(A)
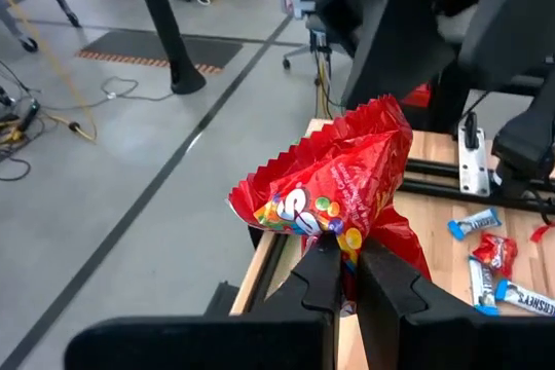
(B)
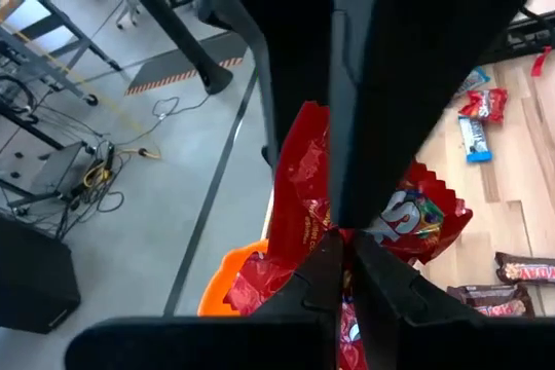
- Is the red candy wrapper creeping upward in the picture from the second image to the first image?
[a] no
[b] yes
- [a]
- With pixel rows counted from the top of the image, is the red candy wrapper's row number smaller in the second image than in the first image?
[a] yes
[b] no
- [a]
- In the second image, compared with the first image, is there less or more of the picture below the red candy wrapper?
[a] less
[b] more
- [b]
